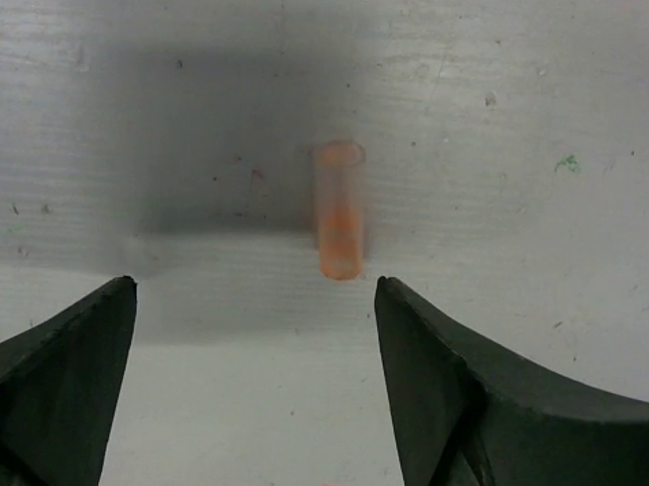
The orange highlighter @ (340, 159) — how wide is it in reality? Measure in mm.
13 mm
Please report the distance between the lens and the orange highlighter @ (340, 159).
1. 138 mm
2. 227 mm
3. 373 mm
1
